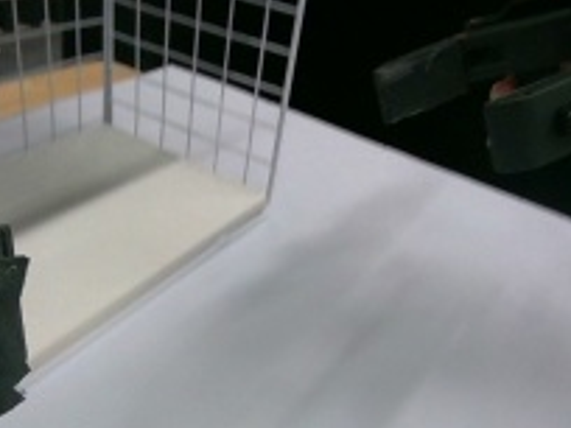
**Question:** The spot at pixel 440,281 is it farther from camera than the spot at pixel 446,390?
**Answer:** Yep.

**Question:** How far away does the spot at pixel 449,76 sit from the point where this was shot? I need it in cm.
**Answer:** Somewhere near 26.6 cm.

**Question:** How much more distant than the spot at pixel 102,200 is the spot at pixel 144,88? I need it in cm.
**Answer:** 20.0 cm farther.

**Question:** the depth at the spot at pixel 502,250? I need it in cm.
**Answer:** 44.5 cm from the camera.

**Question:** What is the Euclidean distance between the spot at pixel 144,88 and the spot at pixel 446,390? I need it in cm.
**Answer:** Roughly 40.7 cm.

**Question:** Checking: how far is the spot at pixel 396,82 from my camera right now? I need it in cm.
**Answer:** That's 25.3 cm.

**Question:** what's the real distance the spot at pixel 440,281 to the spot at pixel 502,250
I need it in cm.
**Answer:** Looks like 7.3 cm.

